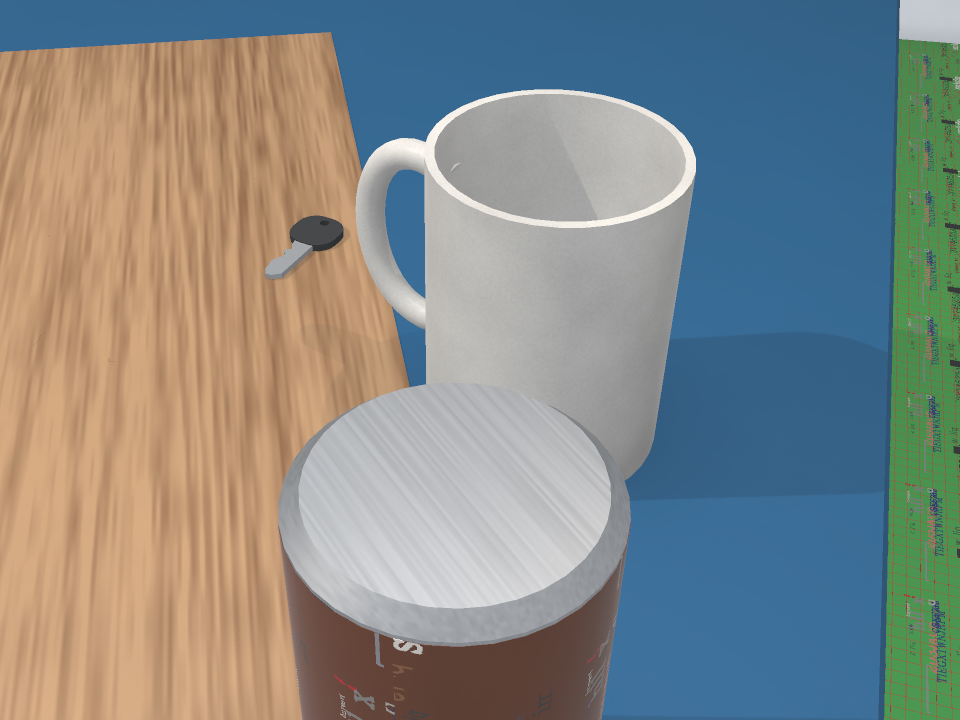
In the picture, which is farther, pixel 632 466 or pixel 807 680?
pixel 632 466

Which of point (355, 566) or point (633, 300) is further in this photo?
point (633, 300)

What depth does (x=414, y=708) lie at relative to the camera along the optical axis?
21.4 centimetres

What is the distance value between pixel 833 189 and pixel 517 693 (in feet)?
1.267

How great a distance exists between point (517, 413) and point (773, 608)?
0.156 metres

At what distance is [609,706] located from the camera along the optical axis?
1.085ft

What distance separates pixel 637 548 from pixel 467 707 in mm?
170

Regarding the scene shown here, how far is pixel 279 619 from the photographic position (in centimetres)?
35.0

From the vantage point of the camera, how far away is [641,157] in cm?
38.0

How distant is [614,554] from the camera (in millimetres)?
216

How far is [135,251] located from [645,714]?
28.4cm

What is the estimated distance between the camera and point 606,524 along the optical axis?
217 mm

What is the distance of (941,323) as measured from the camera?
1912 mm

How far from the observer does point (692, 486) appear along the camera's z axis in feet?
1.300

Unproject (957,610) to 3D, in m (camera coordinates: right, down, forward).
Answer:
(0.583, 0.306, 1.470)

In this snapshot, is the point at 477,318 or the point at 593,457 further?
the point at 477,318

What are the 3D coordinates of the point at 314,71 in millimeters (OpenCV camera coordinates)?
(-85, -148, 618)

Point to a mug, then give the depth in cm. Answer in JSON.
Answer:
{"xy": [545, 278], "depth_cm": 33.2}
